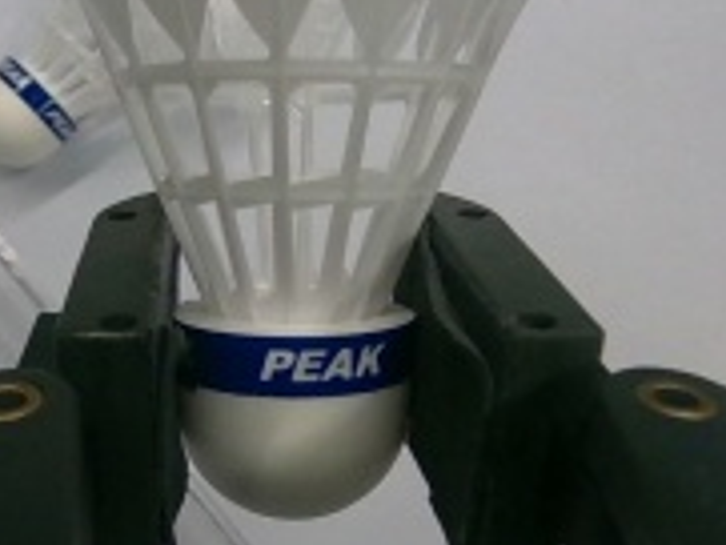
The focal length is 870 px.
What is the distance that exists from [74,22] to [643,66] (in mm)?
186

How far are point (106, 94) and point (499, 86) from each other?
0.125 meters

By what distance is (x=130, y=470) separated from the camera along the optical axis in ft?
0.255

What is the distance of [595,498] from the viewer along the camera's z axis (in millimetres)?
79

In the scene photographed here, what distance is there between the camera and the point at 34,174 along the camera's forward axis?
0.757 ft

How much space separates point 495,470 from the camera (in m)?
0.083

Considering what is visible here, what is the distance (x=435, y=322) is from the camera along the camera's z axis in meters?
0.090

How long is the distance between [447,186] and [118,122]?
9.8cm

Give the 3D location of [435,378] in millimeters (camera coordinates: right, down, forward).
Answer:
(7, 11, 90)

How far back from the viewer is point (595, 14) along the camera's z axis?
1.001 feet

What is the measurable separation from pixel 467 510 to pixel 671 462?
0.020 m

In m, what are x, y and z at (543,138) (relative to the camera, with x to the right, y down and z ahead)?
(0.054, -0.041, 0.282)

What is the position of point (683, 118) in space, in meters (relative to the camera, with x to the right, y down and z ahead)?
(0.101, -0.049, 0.300)

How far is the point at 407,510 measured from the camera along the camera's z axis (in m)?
0.229

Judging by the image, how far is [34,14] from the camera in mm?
247

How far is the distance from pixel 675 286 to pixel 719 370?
0.027m

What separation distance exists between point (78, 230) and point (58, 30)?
0.052 m

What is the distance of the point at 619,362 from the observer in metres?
0.262
